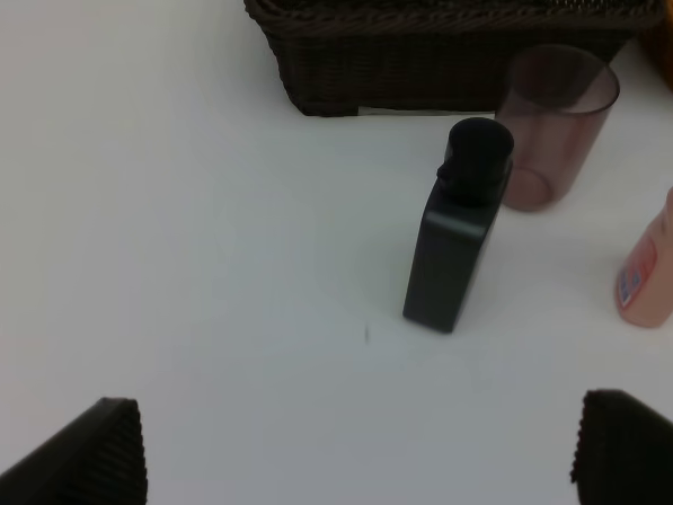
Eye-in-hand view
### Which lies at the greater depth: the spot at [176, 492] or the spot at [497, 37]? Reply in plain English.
Looks like the spot at [497, 37].

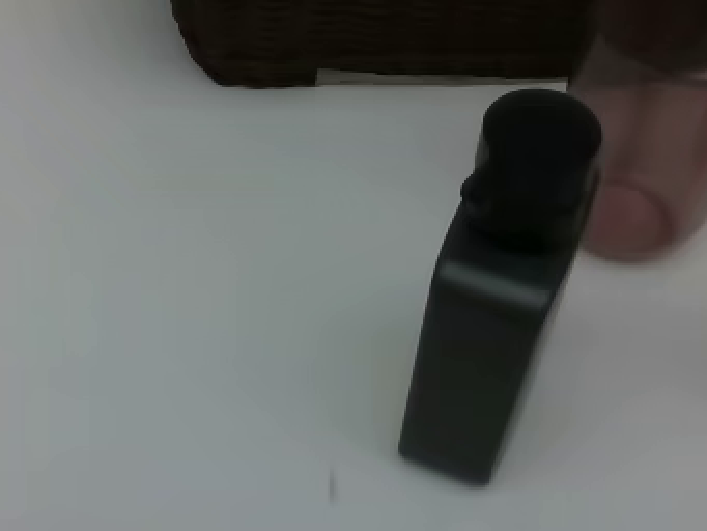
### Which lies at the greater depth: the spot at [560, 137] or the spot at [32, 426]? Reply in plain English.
Looks like the spot at [32, 426].

